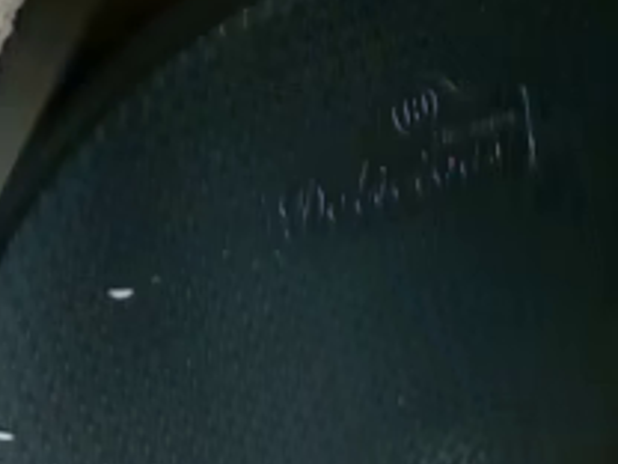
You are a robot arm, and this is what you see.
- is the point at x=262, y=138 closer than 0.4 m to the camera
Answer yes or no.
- yes
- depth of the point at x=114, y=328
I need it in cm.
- Maybe 25.8 cm.
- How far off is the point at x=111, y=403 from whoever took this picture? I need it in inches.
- 10.4 in from the camera.
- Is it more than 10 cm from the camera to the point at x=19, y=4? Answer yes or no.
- yes
